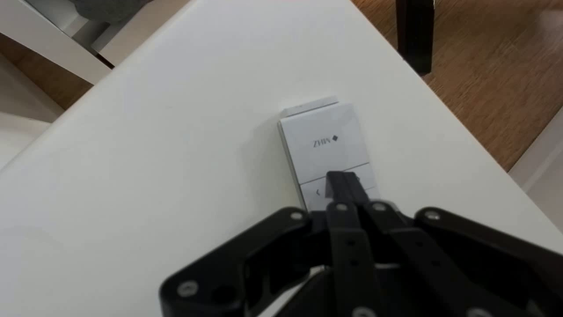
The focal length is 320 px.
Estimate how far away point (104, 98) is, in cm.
17.3
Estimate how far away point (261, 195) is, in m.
0.184
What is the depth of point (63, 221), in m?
0.169
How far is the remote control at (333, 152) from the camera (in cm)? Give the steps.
Real span ≈ 4.4 cm
Endpoints: (289, 165), (365, 144)
Apparent span = √((365 − 289)² + (165 − 144)²) = 79 px
Distance = focal length × real span ÷ apparent span = 320 × 4.4 ÷ 79 = 17.8 cm
